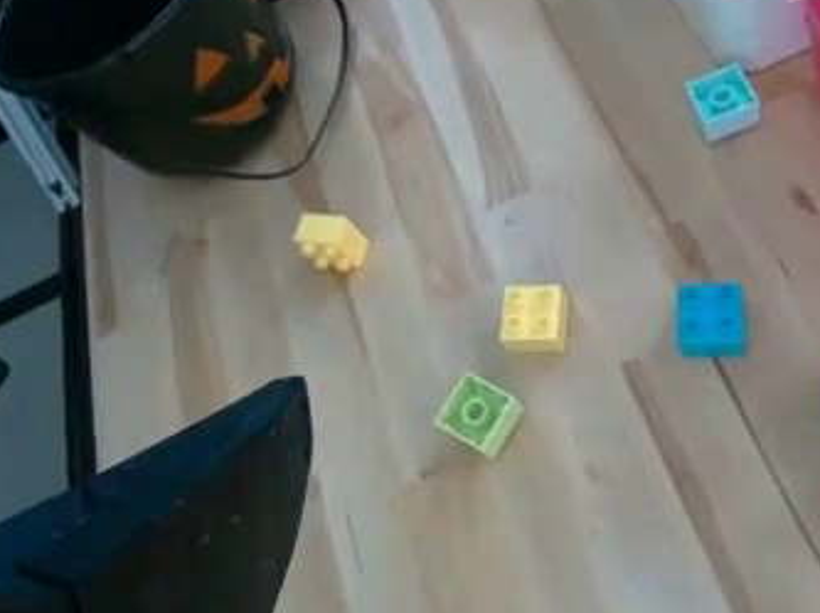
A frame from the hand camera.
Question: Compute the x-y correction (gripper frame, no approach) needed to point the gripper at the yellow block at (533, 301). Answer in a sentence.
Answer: To line the gripper up with the yellow block at (533, 301) in its own frame, it should move 0.5 cm to the left and 10.7 cm down.

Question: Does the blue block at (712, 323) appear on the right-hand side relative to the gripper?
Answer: yes

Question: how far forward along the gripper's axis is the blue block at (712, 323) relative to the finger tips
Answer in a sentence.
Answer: The forward distance from the fingertips along the gripper's pointing direction to the blue block at (712, 323) is 26.8 cm.

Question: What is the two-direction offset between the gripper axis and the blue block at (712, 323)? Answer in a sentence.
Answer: Aligning the claw with the blue block at (712, 323) in the gripper frame takes 8.3 cm to the right and 10.3 cm down.

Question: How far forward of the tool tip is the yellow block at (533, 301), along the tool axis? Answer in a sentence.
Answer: Only counting the approach direction, the yellow block at (533, 301) is forward of the fingertip plane by 30.5 cm.

